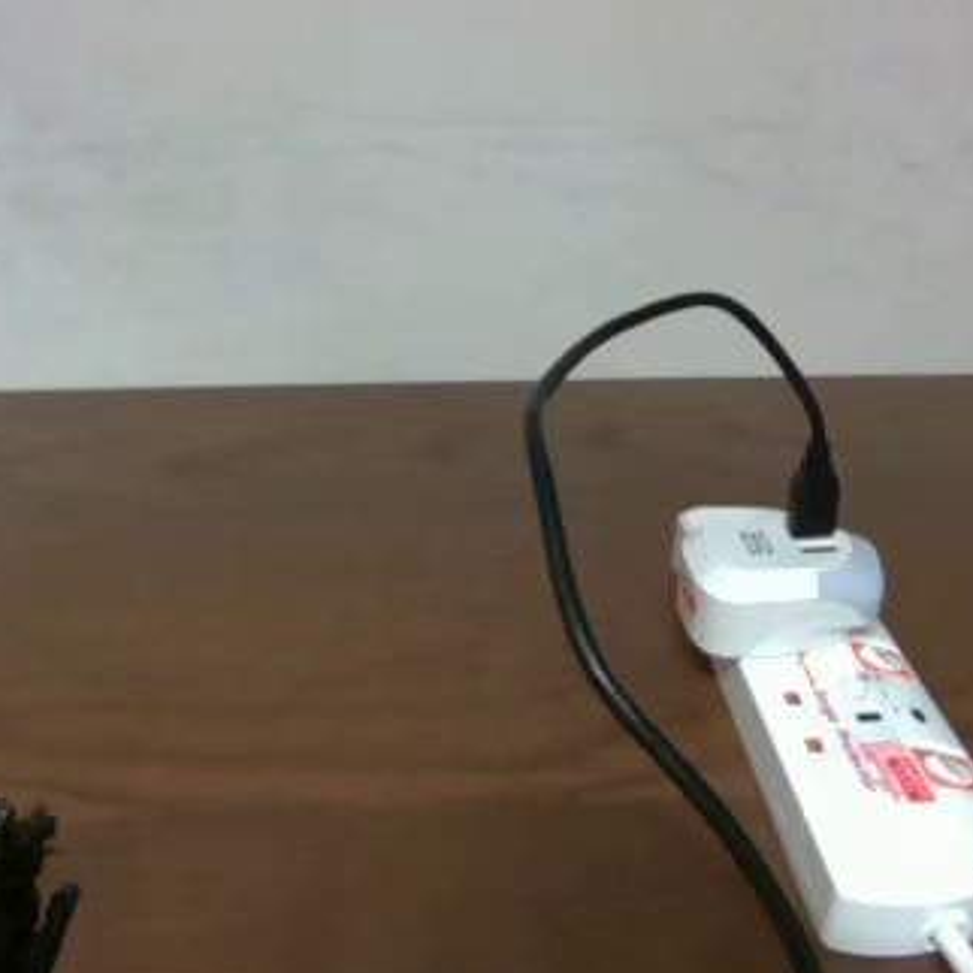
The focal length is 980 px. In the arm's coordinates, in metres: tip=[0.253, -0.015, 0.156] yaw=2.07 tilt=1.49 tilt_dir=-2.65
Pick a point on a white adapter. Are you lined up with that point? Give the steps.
White adapter: at (787, 569)
Where the gripper would land if lowered vertically: below the image
Offset right in the image ≈ 0.097 m
Offset up in the image ≈ 0.226 m
Image right, in the arm's axes = (cos(yaw), sin(yaw)) = (cos(2.07), sin(2.07)) = (-0.479, 0.878)
Image up, in the arm's axes = (-sin(yaw), cos(yaw)) = (-0.878, -0.479)
Move = offset right * image right + offset up * image up = 0.097 * (-0.479, 0.878) + 0.226 * (-0.878, -0.479) = (-0.245, -0.023) m
Target = tip + move = (0.253, -0.015) + (-0.245, -0.023) = (0.008, -0.038) m
Length of the move = sqrt((-0.245)^2 + (-0.023)^2) = 0.246 m
Lined up (within 0.02 m)? 0.246 >= 0.02, so no
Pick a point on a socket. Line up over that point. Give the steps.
Socket: at (877, 762)
Where the gripper would land if lowered vertically: below the image
Offset right in the image ≈ 0.114 m
Offset up in the image ≈ 0.166 m
Image right, in the arm's axes = (cos(yaw), sin(yaw)) = (cos(2.07), sin(2.07)) = (-0.479, 0.878)
Image up, in the arm's axes = (-sin(yaw), cos(yaw)) = (-0.878, -0.479)
Move = offset right * image right + offset up * image up = 0.114 * (-0.479, 0.878) + 0.166 * (-0.878, -0.479) = (-0.200, 0.021) m
Target = tip + move = (0.253, -0.015) + (-0.200, 0.021) = (0.053, 0.006) m
Length of the move = sqrt((-0.200)^2 + 0.021^2) = 0.201 m
Lined up before moving (within 0.02 m)? 0.201 >= 0.02, so no
